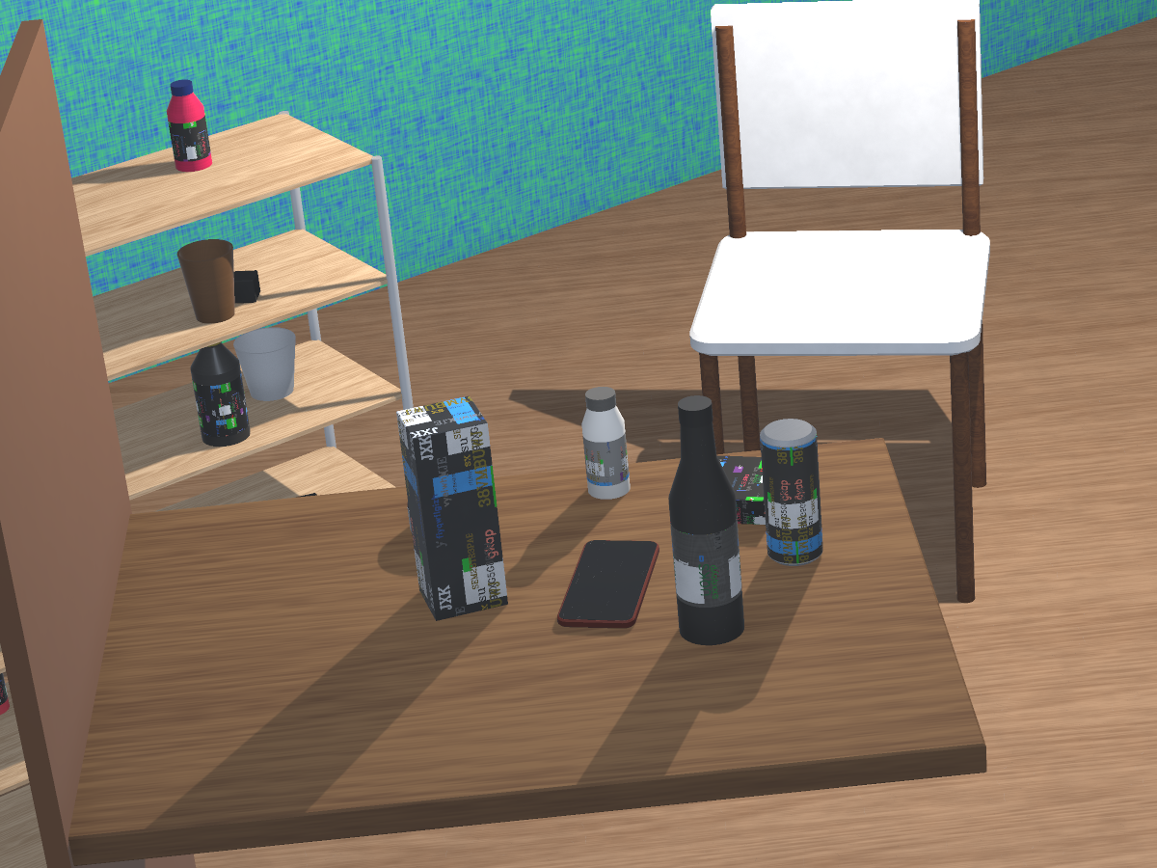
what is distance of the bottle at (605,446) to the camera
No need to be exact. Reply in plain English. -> Roughly 9 ft.
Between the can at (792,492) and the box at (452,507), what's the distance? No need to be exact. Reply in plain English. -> roughly 1 ft
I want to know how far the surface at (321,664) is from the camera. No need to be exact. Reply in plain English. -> The surface at (321,664) sits about 8 ft away.
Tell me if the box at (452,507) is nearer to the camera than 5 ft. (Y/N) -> N.
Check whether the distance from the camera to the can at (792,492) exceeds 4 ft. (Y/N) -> Y.
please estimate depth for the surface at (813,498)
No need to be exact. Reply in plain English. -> Somewhere near 9 ft.
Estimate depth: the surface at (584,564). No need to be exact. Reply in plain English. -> Somewhere near 9 ft.
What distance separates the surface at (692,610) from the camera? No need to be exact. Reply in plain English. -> 8 ft from the camera.
